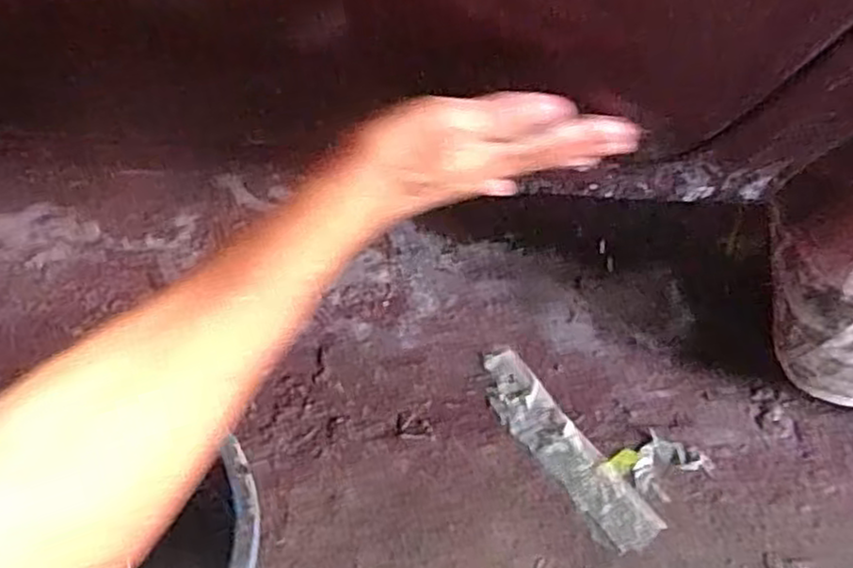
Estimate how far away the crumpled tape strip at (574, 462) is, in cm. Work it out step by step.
Endpoints: (482, 360), (646, 547)
True size ~ 25.7 cm
Size in pixels = sqrt((646 - 482)**2 + (547 - 360)**2) = 249 px
Focal length ~ 730 px
Distance = focal length * true size / size in pixels = 730 * 25.7 / 249 = 75.3 cm
